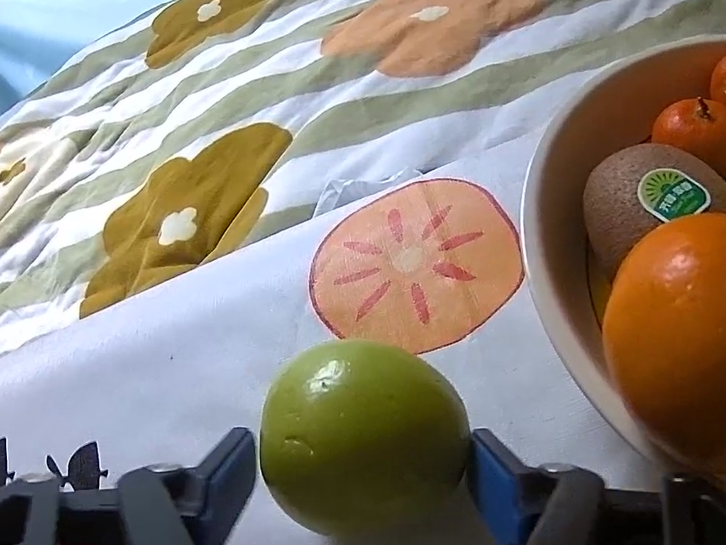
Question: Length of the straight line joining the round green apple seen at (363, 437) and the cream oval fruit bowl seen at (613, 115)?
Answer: 15.4 cm.

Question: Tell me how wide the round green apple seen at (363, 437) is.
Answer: 4.7 cm.

